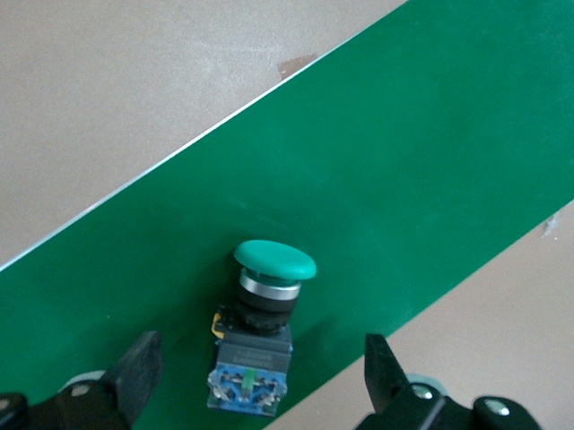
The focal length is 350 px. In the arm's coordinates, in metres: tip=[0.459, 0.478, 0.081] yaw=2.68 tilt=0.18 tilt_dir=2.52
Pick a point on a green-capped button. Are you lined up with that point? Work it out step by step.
Green-capped button: at (260, 331)
Spot straight below the gripper: (266, 342)
Offset right in the picture ≈ -0.003 m
Offset up in the picture ≈ 0.006 m
Picture right, in the arm's axes = (cos(yaw), sin(yaw)) = (cos(2.68), sin(2.68)) = (-0.895, 0.445)
Picture up, in the arm's axes = (-sin(yaw), cos(yaw)) = (-0.445, -0.895)
Move = offset right × picture right + offset up × picture up = -0.003 × (-0.895, 0.445) + 0.006 × (-0.445, -0.895) = (0.000, -0.007) m
Goal = tip + move = (0.459, 0.478) + (0.000, -0.007) = (0.459, 0.471) m
Distance to move = √(0.000² + (-0.007)²) = 0.007 m
Lined up (within 0.02 m)? 0.007 < 0.02, so yes
